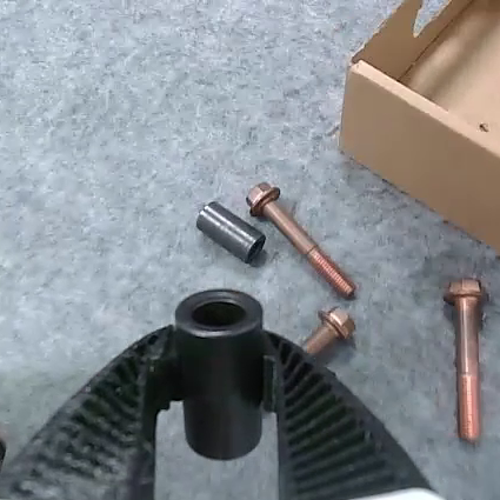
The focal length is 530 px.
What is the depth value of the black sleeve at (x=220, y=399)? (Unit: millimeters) about 126mm
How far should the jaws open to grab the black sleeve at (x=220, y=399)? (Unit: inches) about 0.8in
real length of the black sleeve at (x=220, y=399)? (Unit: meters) about 0.043m
